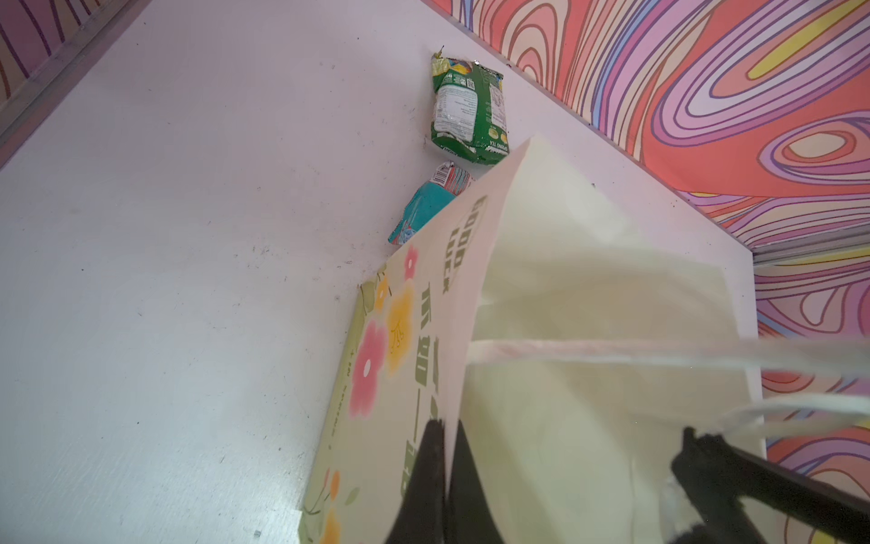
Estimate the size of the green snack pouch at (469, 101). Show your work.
True size: about 13.1 cm
Edges: (469, 160), (470, 63)
Apparent size = sqrt((470 - 469)^2 + (160 - 63)^2) = 97 px
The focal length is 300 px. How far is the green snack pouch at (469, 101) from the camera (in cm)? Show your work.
Distance = focal length * true size / apparent size = 300 * 13.1 / 97 = 40.5 cm
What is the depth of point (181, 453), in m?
0.25
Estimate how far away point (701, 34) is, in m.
0.43
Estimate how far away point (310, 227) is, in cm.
32.3
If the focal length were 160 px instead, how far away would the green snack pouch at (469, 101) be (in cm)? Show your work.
Distance = focal length * true size / apparent size = 160 * 13.1 / 97 = 21.6 cm
